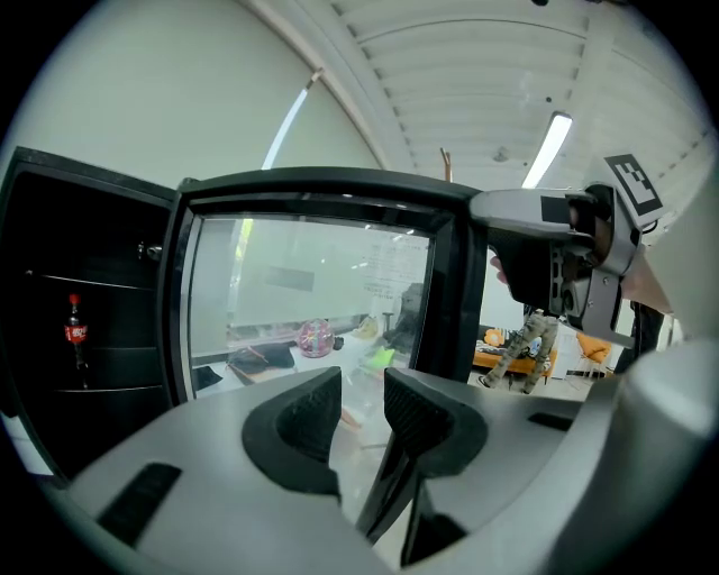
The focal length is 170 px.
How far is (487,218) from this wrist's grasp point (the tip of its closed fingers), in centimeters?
13.1

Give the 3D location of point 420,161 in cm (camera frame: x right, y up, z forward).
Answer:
(87.8, 185.2, 214.5)

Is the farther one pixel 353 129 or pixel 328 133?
pixel 353 129

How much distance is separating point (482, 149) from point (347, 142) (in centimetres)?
180.9

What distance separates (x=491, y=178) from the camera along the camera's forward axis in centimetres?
204.6

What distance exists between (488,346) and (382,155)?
9.421 ft

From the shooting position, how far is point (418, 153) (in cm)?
200.1

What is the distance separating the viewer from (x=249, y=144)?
2.116 feet

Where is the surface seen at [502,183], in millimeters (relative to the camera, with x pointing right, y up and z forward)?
(2283, 1643, 2045)

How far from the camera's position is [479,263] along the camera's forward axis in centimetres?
11.8

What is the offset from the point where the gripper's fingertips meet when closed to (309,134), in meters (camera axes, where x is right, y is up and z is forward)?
(-0.382, 1.126, 0.837)

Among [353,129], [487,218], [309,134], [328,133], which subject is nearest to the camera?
[487,218]

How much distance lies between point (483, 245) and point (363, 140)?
6.806 ft

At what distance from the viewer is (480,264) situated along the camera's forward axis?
118mm

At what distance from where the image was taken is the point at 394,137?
1.67 meters

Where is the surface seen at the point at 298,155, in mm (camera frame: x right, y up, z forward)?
(-422, 855, 927)

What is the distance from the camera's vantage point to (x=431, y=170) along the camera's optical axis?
7.476 ft

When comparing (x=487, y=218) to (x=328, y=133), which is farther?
(x=328, y=133)

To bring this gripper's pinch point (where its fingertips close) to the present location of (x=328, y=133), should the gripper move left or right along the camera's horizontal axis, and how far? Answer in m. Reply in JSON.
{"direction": "left", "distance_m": 0.278}

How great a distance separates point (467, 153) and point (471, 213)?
277.2cm

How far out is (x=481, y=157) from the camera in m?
1.74

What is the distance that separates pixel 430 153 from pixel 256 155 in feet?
7.52

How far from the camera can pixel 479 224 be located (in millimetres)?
112

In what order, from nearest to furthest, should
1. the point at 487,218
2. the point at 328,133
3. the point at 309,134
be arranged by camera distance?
the point at 487,218, the point at 309,134, the point at 328,133
